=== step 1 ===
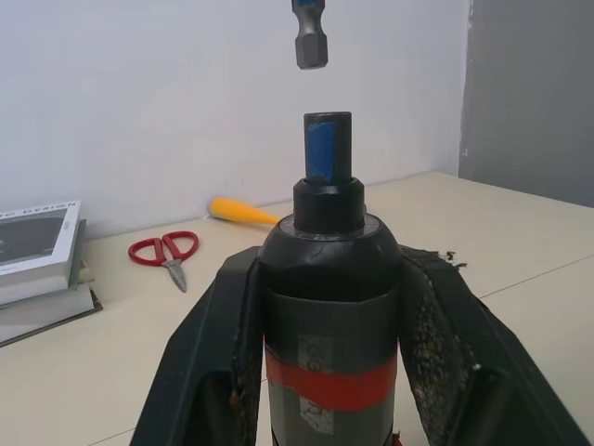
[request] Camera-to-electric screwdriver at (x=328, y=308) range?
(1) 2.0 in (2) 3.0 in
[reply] (2)
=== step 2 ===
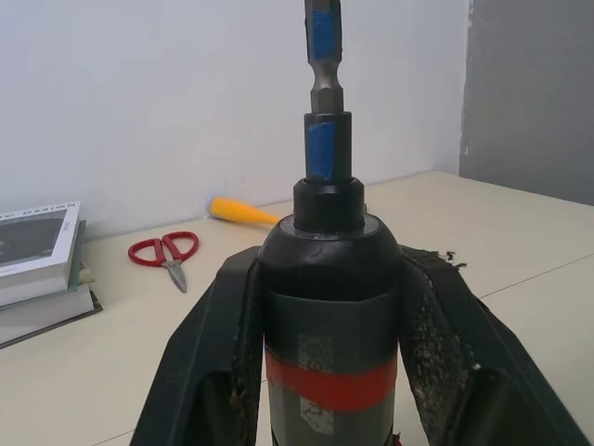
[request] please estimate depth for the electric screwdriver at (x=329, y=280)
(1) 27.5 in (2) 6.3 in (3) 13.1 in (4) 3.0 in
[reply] (4)
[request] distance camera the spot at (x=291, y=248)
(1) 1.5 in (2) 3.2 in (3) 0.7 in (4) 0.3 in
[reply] (2)
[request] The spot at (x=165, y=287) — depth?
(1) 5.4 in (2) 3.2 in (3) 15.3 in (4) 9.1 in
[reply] (3)
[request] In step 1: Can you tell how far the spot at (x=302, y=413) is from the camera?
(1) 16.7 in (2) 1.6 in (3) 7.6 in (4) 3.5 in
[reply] (4)
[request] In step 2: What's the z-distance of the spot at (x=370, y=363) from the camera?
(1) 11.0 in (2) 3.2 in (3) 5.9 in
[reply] (2)
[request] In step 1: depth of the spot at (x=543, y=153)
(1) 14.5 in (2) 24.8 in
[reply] (2)
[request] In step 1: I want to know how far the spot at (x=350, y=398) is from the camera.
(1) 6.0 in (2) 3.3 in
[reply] (2)
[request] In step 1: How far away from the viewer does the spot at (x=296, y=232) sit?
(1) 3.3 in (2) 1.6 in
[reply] (1)
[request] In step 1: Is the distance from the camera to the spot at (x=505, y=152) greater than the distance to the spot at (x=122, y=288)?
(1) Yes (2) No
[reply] (1)
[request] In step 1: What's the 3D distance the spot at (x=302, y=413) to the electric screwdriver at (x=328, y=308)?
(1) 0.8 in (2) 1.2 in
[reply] (2)
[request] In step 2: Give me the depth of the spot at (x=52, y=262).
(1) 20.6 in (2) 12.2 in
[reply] (2)
